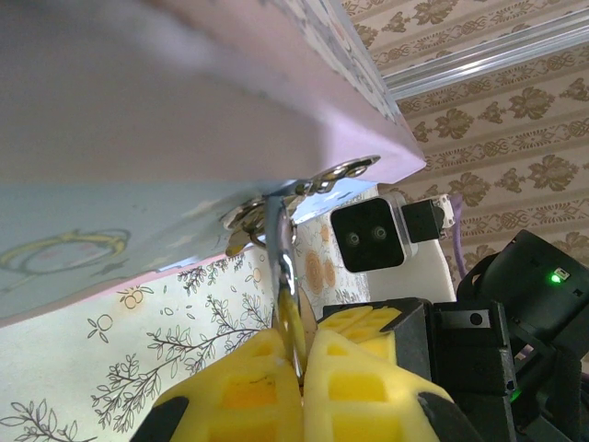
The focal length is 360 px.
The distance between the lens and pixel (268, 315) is 229 mm.
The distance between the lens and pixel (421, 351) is 159 mm.
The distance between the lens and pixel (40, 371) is 104 mm.
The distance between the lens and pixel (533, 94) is 657 mm.
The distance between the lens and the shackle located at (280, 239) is 79 mm.
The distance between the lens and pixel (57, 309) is 112 mm.
